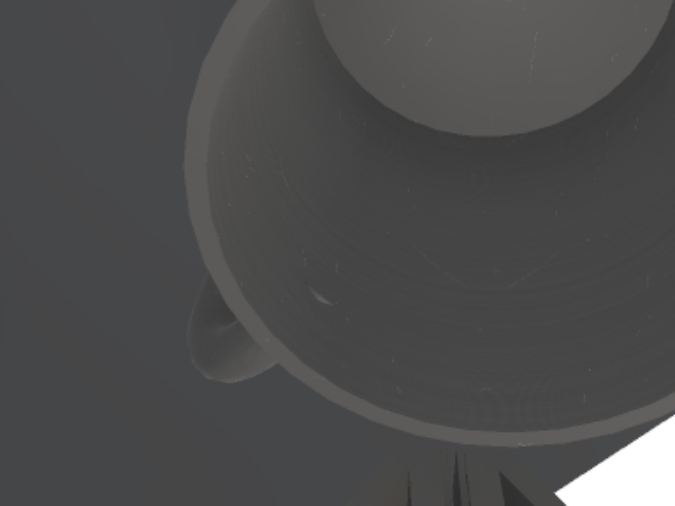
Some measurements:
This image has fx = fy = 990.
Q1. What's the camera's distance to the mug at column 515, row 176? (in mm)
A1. 217 millimeters, roughly.

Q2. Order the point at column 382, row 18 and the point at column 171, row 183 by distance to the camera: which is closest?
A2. Should be the point at column 382, row 18.

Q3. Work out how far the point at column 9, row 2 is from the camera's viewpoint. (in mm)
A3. Looks like 235 millimeters.

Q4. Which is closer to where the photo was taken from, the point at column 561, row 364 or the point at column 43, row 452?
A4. It looks like the point at column 561, row 364 is nearer.

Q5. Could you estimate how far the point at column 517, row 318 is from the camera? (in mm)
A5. 174 millimeters from the camera.

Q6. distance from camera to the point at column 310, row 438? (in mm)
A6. That's 301 millimeters.

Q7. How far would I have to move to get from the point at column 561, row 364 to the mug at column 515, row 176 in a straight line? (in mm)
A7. Looks like 67 millimeters.

